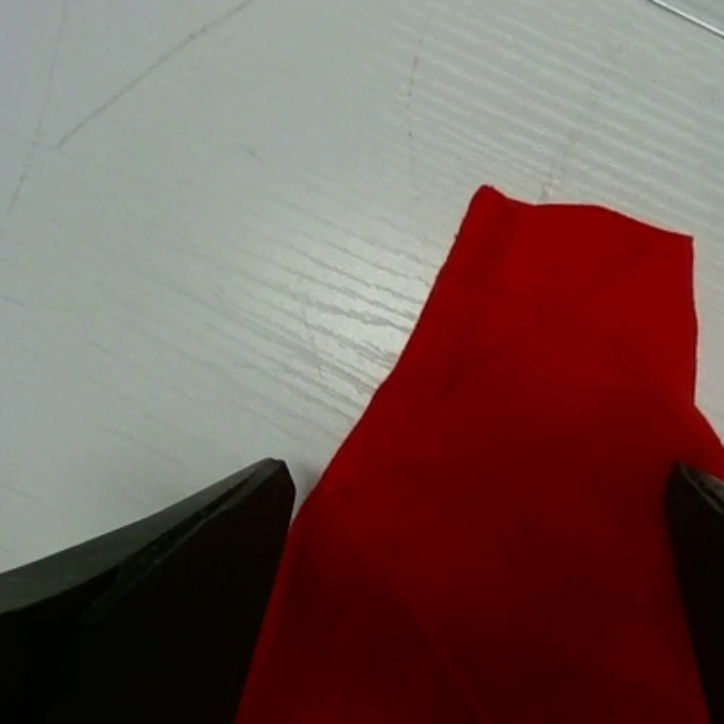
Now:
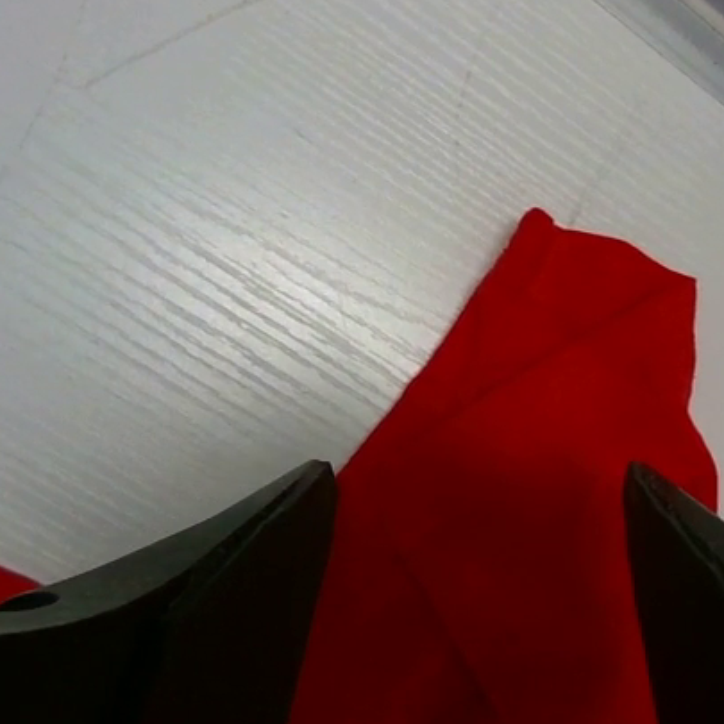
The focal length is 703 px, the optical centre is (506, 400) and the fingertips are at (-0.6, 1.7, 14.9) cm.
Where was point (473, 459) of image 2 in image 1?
[451, 462]
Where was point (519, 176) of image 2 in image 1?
[479, 155]
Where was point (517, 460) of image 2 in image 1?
[499, 458]
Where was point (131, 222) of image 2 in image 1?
[106, 264]
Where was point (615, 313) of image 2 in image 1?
[596, 287]
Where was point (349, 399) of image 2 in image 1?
[321, 412]
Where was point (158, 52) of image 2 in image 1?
[119, 101]
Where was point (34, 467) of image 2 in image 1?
[39, 500]
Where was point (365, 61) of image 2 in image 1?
[311, 69]
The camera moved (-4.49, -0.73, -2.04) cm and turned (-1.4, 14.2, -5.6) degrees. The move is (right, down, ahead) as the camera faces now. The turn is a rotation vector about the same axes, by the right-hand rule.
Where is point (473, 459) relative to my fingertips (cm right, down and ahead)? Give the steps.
In image 1: (451, 462)
Lens distortion: small
With the camera's turn undone = (451, 462) rotated by (1.4, -14.2, 5.6) degrees = (264, 433)
Shift in x = 264 − 473 = -209 px
Pixels from centre = 264 − 506 = -242 px
Depth = (focal length × move right − pixels from centre × move ahead) / shift = (703 × (-4.49) − (-242) × (-2.04)) / (-209) = (-3156.47 − 493.68) / (-209) = -3650.15 / (-209) = 17.5 cm
Right of the camera = (x − centre x) × depth / focal length = (473 − 506) × 17.5 / 703 = -0.8 cm
Down from the camera = (y − centre y) × depth / focal length = (459 − 400) × 17.5 / 703 = 1.5 cm
Offset = (right, down, depth) − fingertips = (-0.8, 1.5, 17.5) − (-0.6, 1.7, 14.9) = (-0.2, -0.2, 2.6) cm
Would closing now pinch that exact spot? no
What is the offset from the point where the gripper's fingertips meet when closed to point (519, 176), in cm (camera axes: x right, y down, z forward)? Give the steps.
In image 1: (479, 155)
Lens distortion: small
With the camera's turn undone = (479, 155) rotated by (1.4, -14.2, 5.6) degrees = (325, 116)
Shift in x = 325 − 519 = -194 px
Pixels from centre = 325 − 506 = -181 px
Depth = (focal length × move right − pixels from centre × move ahead) / shift = (703 × (-4.49) − (-181) × (-2.04)) / (-194) = (-3156.47 − 369.24) / (-194) = -3525.71 / (-194) = 18.2 cm
Right of the camera = (x − centre x) × depth / focal length = (519 − 506) × 18.2 / 703 = 0.3 cm
Down from the camera = (y − centre y) × depth / focal length = (176 − 400) × 18.2 / 703 = -5.8 cm
Offset = (right, down, depth) − fingertips = (0.3, -5.8, 18.2) − (-0.6, 1.7, 14.9) = (0.9, -7.5, 3.3) cm
Would closing now pinch that exact spot? no
